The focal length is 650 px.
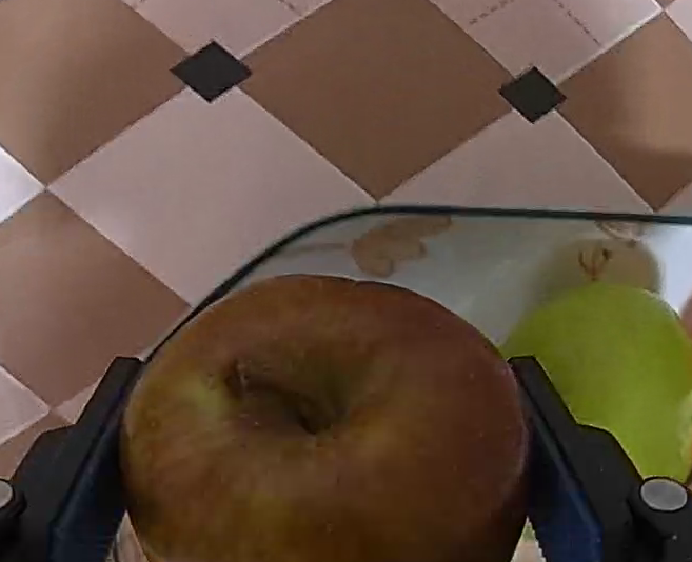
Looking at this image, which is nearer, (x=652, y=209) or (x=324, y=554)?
(x=324, y=554)

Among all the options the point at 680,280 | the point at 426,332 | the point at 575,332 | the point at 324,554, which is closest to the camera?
the point at 324,554

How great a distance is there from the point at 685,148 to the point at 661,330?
0.242 ft

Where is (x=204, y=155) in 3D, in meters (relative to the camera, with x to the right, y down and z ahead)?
(-0.034, -0.030, 0.152)

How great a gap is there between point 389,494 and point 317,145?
0.317ft

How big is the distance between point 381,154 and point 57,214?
0.272 ft

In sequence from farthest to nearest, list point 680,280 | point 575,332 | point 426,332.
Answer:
point 680,280 > point 575,332 > point 426,332

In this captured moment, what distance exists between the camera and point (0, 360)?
0.155 meters

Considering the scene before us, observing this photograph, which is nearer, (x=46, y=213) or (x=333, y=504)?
(x=333, y=504)

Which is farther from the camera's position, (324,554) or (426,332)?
(426,332)

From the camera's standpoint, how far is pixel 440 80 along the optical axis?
0.511 ft

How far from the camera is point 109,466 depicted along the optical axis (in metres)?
0.092

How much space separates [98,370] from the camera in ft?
0.523

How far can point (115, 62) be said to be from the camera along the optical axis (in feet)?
0.470

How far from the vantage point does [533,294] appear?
0.151 metres

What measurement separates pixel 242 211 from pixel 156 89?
37 mm

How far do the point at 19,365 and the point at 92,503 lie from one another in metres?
0.089

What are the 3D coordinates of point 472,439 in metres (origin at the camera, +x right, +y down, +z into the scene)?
(0.018, 0.022, 0.087)

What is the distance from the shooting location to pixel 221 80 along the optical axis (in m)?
0.148

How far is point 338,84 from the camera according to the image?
152mm

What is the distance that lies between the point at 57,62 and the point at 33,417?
0.095 m

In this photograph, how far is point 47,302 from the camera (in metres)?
0.154

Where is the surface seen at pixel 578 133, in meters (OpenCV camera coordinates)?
(0.064, -0.039, 0.164)
